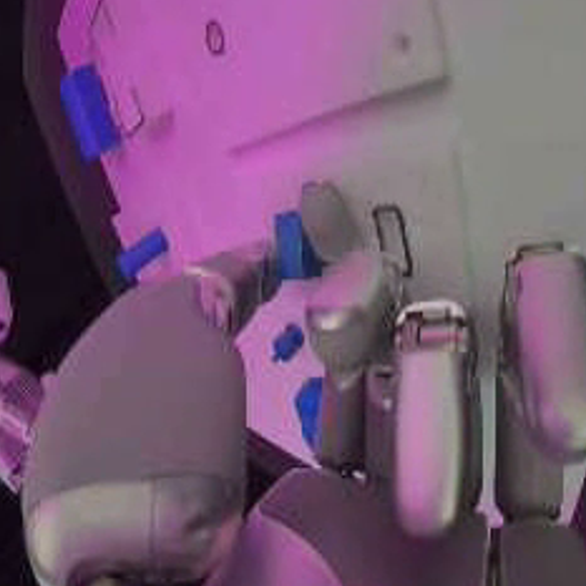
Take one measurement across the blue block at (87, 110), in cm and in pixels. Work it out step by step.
Real span ≈ 5.9 cm
Edge pixels: (74, 72), (103, 152)
Span in pixels = √((103 − 74)² + (152 − 72)²) = 85 px
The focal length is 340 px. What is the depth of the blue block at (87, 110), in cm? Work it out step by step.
Depth = focal length × real span / span in pixels = 340 × 5.9 / 85 = 23.6 cm
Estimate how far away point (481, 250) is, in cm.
10.8
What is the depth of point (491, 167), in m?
0.094
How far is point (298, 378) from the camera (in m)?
0.228
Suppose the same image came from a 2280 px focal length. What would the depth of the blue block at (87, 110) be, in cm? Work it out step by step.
Depth = focal length × real span / span in pixels = 2280 × 5.9 / 85 = 158.3 cm
